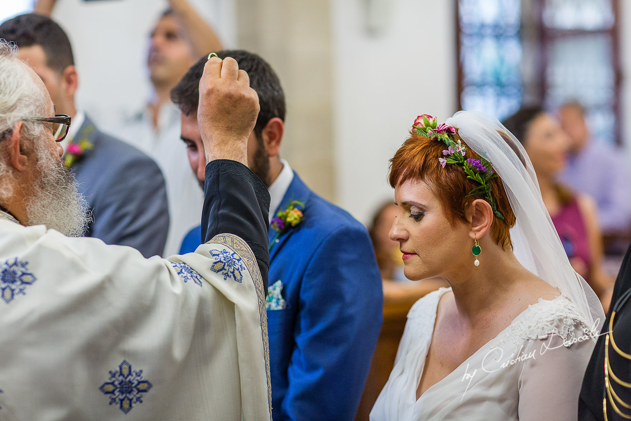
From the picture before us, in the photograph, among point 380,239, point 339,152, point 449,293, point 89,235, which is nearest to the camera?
point 449,293

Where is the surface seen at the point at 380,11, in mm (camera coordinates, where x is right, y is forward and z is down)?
(740, 6910, -2257)

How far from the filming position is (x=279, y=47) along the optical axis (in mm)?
5922

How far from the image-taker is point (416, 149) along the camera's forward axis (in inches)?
73.5

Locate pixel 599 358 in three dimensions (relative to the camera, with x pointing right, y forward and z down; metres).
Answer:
(0.67, 1.43, 0.35)

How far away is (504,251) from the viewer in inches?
73.6

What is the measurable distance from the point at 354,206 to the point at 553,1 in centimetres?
401

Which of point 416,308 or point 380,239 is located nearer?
point 416,308

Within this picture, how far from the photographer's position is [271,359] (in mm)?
1914

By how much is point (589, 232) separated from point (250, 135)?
3.43 metres

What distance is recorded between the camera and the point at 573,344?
1.64 meters

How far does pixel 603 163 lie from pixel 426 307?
259 inches

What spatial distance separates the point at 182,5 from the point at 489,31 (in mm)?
5482

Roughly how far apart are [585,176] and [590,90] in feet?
4.26

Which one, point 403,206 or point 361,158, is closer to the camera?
point 403,206

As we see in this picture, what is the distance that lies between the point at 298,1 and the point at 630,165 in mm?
5180

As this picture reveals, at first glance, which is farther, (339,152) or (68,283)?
(339,152)

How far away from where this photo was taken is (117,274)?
4.33ft

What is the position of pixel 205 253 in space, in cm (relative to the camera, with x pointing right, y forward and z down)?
(-26, 145, 10)

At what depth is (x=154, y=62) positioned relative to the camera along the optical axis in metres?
4.63

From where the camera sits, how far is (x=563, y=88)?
8.21 meters

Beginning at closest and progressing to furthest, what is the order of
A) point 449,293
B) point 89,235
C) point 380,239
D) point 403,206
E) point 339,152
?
point 403,206, point 449,293, point 89,235, point 380,239, point 339,152

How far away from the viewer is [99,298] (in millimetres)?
1291
